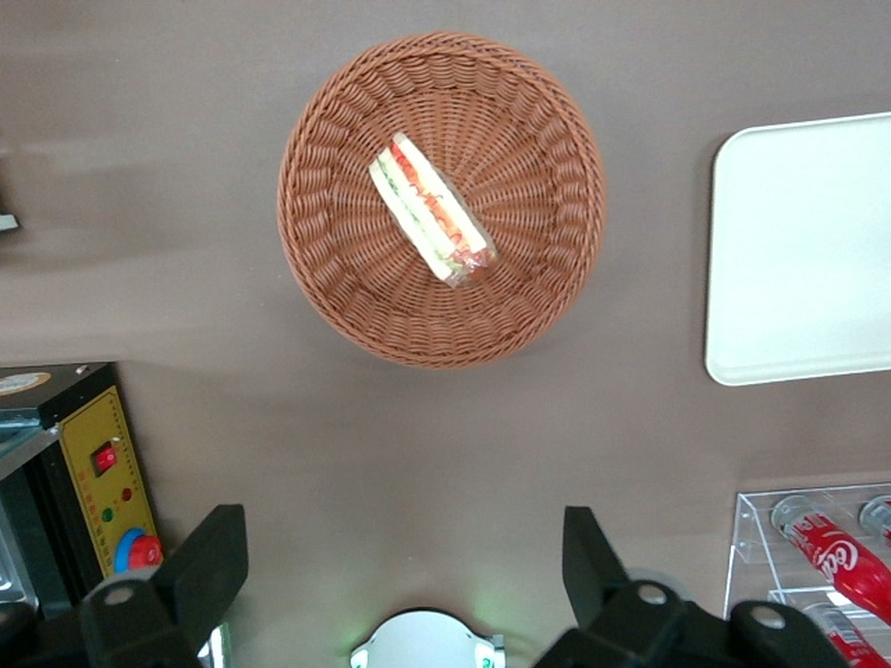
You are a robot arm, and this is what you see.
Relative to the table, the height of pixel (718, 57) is 0.0 cm.
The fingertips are 41.1 cm off the table.
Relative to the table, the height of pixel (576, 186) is 4.1 cm.
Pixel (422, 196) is 8.5 cm above the table.
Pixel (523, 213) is 1.5 cm above the table.
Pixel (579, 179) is 4.5 cm above the table.
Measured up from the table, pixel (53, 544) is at 14.2 cm.
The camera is 55.0 cm above the table.
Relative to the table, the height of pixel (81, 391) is 6.4 cm.
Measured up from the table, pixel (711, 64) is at 0.0 cm.
